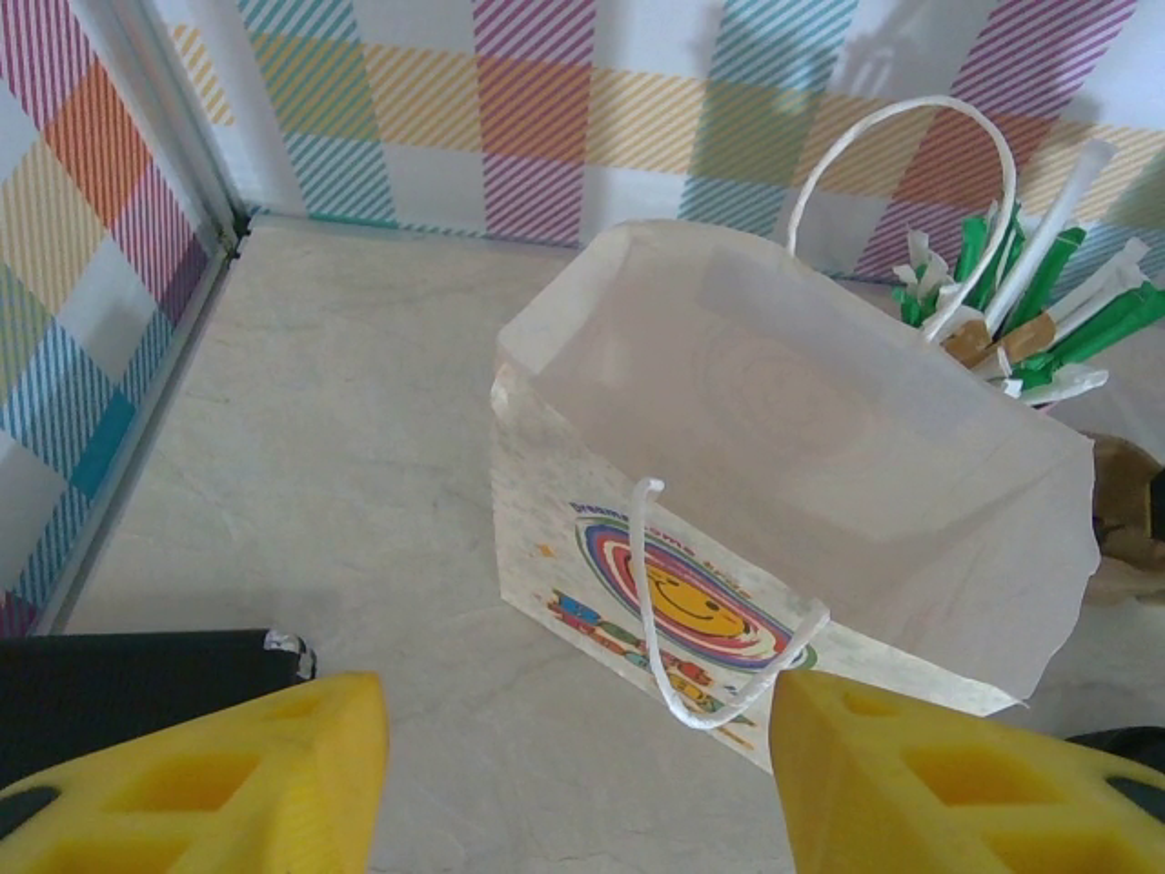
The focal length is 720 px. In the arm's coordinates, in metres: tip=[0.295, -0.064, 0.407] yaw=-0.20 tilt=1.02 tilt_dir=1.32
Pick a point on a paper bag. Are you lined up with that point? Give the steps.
Paper bag: at (801, 456)
Spot straight below the gripper: (524, 847)
Offset right in the image ~ 0.143 m
Offset up in the image ~ 0.178 m
Image right, in the arm's axes = (cos(yaw), sin(yaw)) = (cos(-0.20), sin(-0.20)) = (0.980, -0.199)
Image up, in the arm's axes = (-sin(yaw), cos(yaw)) = (0.199, 0.980)
Move = offset right * image right + offset up * image up = 0.143 * (0.980, -0.199) + 0.178 * (0.199, 0.980) = (0.176, 0.146) m
Target = tip + move = (0.295, -0.064) + (0.176, 0.146) = (0.471, 0.082) m
Distance to move = sqrt(0.176**2 + 0.146**2) = 0.229 m
Lined up (within 0.02 m)? 0.229 >= 0.02, so no
